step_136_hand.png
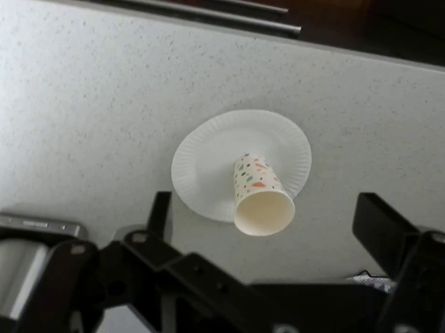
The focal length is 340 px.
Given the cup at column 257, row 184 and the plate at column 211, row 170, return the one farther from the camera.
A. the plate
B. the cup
A. the plate
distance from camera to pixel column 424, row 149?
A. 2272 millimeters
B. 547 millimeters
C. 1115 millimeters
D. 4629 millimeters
B. 547 millimeters
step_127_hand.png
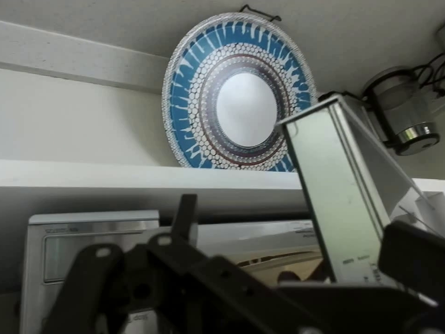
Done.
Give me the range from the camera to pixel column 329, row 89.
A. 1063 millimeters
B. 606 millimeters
A. 1063 millimeters
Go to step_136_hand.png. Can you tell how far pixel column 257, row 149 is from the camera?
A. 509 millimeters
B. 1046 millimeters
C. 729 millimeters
A. 509 millimeters
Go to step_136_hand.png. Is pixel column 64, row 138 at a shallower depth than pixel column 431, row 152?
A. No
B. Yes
B. Yes
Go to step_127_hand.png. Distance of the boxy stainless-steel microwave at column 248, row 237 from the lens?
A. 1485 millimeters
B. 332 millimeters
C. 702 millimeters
B. 332 millimeters
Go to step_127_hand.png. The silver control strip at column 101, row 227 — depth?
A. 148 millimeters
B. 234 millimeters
B. 234 millimeters
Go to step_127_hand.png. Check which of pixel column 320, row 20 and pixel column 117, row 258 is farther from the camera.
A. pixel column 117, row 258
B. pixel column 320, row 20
B. pixel column 320, row 20
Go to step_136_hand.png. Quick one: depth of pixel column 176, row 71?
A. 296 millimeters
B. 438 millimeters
B. 438 millimeters
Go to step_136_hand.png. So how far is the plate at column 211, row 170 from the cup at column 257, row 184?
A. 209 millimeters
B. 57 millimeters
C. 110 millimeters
C. 110 millimeters
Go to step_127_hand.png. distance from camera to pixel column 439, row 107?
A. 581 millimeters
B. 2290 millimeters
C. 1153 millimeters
C. 1153 millimeters
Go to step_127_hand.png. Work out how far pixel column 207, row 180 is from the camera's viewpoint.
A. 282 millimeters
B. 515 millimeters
A. 282 millimeters
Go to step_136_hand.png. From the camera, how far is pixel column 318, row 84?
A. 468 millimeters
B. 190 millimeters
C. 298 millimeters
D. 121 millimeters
A. 468 millimeters
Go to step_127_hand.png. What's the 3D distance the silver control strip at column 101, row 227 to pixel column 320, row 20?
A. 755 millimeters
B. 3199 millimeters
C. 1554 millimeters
A. 755 millimeters
